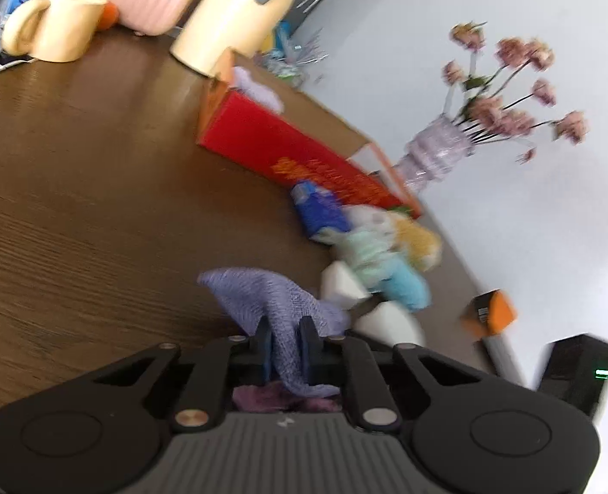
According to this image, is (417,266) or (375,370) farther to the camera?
(417,266)

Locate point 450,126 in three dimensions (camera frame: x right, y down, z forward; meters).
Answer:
(0.375, -0.303, 0.717)

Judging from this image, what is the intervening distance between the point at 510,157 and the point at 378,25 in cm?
133.6

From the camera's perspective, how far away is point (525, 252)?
0.703 meters

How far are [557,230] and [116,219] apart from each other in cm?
90.1

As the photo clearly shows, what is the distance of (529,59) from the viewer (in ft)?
1.649

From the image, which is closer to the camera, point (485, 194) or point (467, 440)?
point (467, 440)

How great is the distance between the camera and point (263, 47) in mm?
2234

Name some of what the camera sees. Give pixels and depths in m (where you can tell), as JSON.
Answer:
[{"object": "open red box", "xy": [290, 155], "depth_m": 0.344}, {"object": "lavender knit pouch", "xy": [264, 291], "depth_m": 0.146}, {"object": "brown table", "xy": [53, 216], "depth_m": 0.150}, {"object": "yellow jug", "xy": [238, 13], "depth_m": 0.402}, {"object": "blue carton", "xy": [320, 211], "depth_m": 0.332}, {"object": "purple crumpled cloth", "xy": [264, 398]}]

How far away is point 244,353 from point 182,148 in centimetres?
25.4

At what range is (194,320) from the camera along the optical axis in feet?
0.591

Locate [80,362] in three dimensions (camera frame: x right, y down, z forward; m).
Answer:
(-0.104, 0.055, 0.117)

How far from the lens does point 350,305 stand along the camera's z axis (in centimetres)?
28.1

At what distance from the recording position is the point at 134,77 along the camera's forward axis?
318 mm

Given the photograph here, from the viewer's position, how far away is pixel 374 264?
0.310 m

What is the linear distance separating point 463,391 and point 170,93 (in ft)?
1.366

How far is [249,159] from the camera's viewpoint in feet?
1.110

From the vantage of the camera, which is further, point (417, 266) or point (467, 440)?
point (417, 266)
